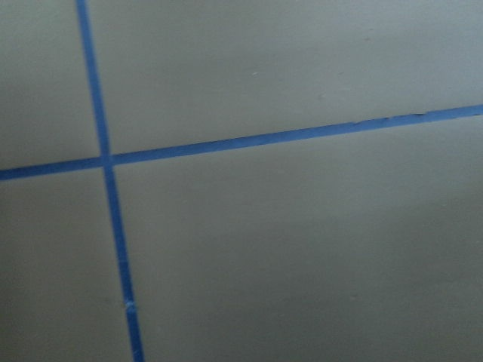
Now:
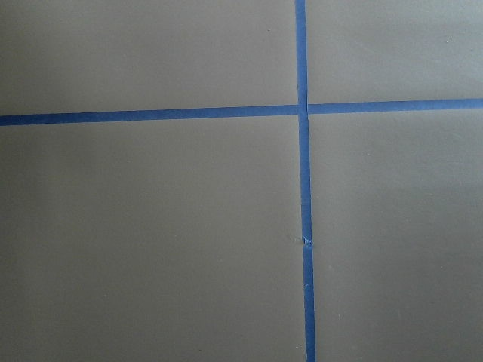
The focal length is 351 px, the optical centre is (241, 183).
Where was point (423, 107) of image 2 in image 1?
[237, 145]
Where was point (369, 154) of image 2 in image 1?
[186, 202]
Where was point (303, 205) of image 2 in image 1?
[120, 265]
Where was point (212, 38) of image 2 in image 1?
out of view
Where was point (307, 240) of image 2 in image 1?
[129, 303]
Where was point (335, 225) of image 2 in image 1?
[158, 282]
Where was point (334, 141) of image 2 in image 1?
[146, 191]
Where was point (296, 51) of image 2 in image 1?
[92, 100]
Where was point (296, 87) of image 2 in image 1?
[97, 138]
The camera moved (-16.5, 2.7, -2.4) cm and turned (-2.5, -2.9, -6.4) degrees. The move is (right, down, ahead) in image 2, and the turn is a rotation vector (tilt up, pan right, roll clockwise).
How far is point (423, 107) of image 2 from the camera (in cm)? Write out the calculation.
Same point in image 1: (237, 145)
Lens distortion: small
With the camera's turn undone = (237, 145) rotated by (2.5, 2.9, 6.4) degrees = (260, 130)
Disparity in x = 260 - 423 = -163 px
Pixels from centre = 260 - 241 = 19 px
Depth = (focal length · move right - pixels from centre · move ahead) / disparity = (351 · (-16.5) - 19 · (-2.4)) / (-163) = (-5791.5 - (-45.6)) / (-163) = -5745.9 / (-163) = 35.3 cm
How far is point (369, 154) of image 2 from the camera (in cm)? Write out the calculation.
Same point in image 1: (186, 202)
Lens distortion: small
With the camera's turn undone = (186, 202) rotated by (2.5, 2.9, 6.4) degrees = (203, 181)
Disparity in x = 203 - 369 = -166 px
Pixels from centre = 203 - 241 = -38 px
Depth = (focal length · move right - pixels from centre · move ahead) / disparity = (351 · (-16.5) - (-38) · (-2.4)) / (-166) = (-5791.5 - 91.2) / (-166) = -5882.7 / (-166) = 35.4 cm
